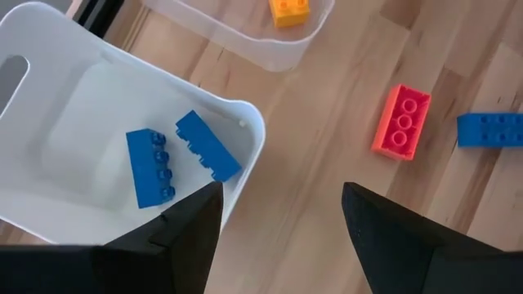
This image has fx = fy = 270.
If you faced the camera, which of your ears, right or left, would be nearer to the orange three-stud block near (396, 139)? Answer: left
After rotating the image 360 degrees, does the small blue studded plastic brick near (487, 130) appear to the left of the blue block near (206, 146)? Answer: no
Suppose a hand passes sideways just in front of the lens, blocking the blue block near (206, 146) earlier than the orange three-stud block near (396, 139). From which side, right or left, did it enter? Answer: left
